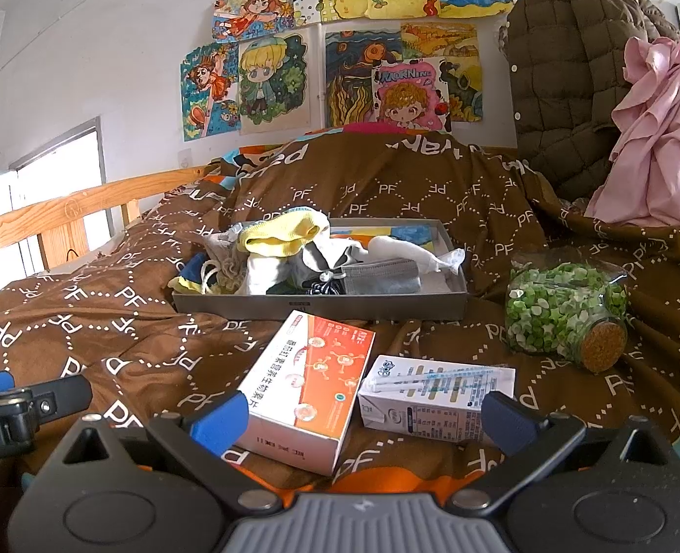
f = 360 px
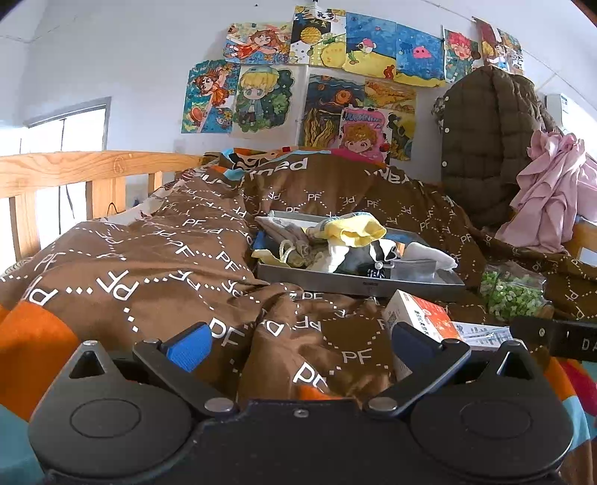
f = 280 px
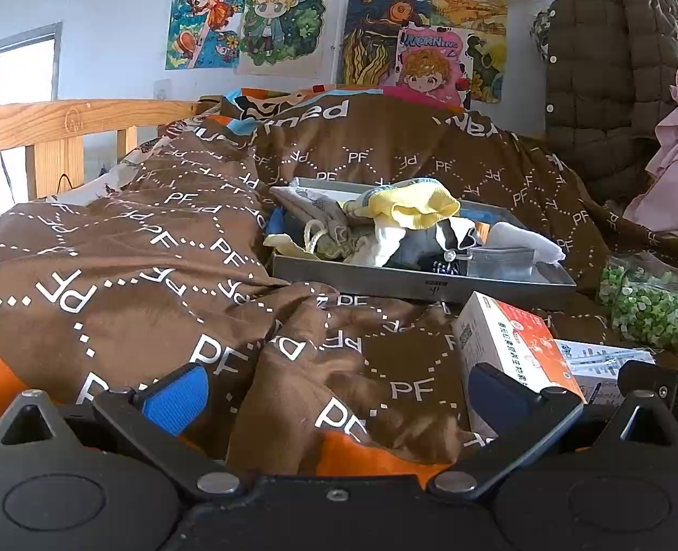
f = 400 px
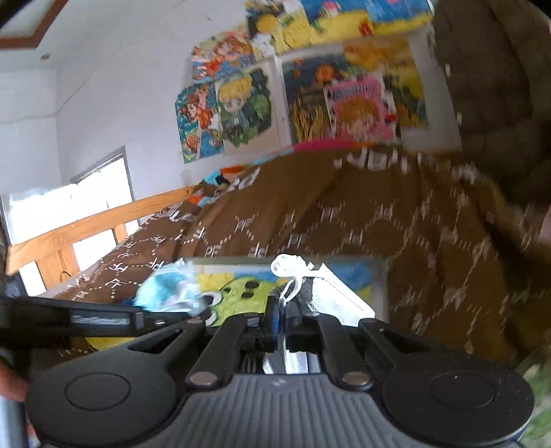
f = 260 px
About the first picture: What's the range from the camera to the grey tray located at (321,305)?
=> 16 inches
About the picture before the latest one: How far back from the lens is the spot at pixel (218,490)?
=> 2 inches
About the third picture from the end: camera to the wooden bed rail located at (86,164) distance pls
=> 14 inches
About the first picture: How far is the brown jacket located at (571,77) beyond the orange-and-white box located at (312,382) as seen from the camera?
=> 15 inches
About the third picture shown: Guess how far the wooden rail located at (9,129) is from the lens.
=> 13 inches
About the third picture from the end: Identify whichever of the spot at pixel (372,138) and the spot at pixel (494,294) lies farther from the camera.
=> the spot at pixel (372,138)
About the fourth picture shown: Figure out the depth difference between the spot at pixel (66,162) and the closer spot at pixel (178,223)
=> 42 inches
